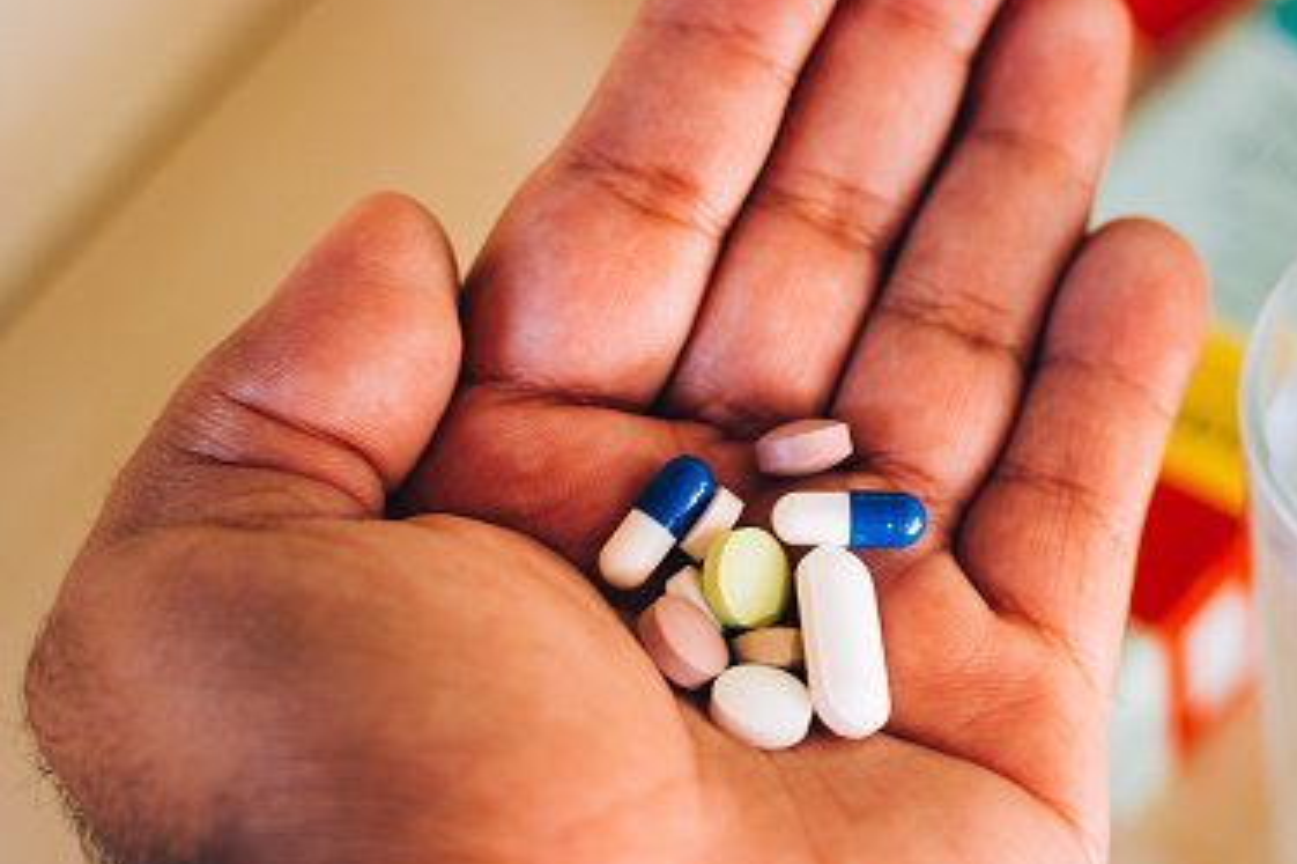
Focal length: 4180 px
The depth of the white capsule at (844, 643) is 19.0 in.
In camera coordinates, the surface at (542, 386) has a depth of 20.0 in.
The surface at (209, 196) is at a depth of 23.5 in.
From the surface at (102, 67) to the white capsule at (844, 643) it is 7.0 in.
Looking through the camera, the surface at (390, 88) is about 24.4 in away.
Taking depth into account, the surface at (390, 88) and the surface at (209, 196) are 1.4 in apart.
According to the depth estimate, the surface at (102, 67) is 23.7 in from the camera.
